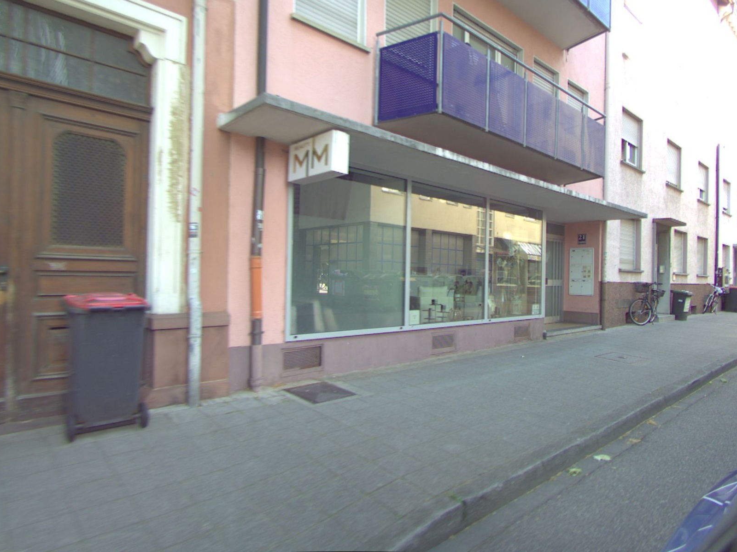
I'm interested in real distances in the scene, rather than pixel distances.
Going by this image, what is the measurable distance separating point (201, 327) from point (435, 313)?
4.40m

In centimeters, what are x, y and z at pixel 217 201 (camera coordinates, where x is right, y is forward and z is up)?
(-156, 462, 74)

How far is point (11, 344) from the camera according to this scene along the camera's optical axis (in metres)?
3.65

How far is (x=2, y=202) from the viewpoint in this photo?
3619 millimetres

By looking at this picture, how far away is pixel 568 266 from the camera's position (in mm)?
11960

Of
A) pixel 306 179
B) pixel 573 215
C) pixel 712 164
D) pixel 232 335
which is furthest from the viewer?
pixel 712 164

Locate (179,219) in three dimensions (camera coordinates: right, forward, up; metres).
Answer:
(-1.84, 4.36, 0.53)

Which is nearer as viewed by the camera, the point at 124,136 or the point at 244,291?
the point at 124,136

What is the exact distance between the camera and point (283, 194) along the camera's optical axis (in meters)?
5.19

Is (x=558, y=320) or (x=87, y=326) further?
(x=558, y=320)

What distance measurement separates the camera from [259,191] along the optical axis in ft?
15.7

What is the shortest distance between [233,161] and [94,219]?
4.70 ft

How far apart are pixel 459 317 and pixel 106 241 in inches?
257

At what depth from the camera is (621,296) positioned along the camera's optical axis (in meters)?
12.1

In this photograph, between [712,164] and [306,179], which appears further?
[712,164]

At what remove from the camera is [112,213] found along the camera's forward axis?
13.8 feet

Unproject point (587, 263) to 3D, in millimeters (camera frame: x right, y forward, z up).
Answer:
(5356, 11453, 287)

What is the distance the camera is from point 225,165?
184 inches

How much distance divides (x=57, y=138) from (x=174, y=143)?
96 centimetres

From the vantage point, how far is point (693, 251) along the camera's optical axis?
1664cm

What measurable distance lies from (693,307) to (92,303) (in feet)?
62.7

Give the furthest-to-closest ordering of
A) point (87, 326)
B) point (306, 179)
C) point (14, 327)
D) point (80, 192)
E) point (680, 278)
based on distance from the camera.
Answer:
point (680, 278), point (306, 179), point (80, 192), point (14, 327), point (87, 326)

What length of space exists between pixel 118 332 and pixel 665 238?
16202mm
